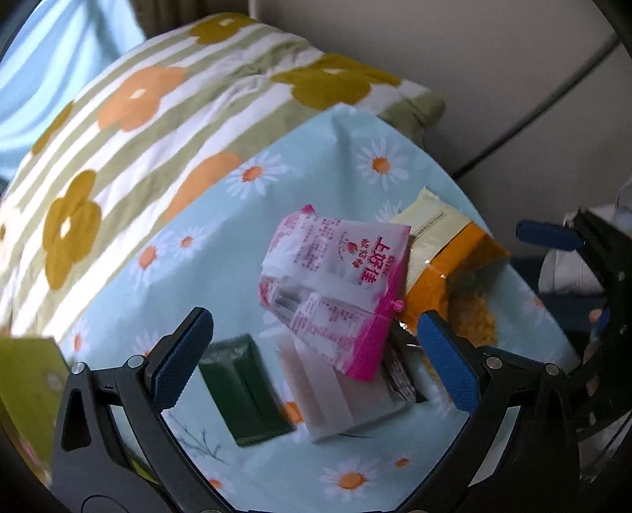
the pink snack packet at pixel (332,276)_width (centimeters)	8.7
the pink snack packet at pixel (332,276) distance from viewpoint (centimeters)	13.6
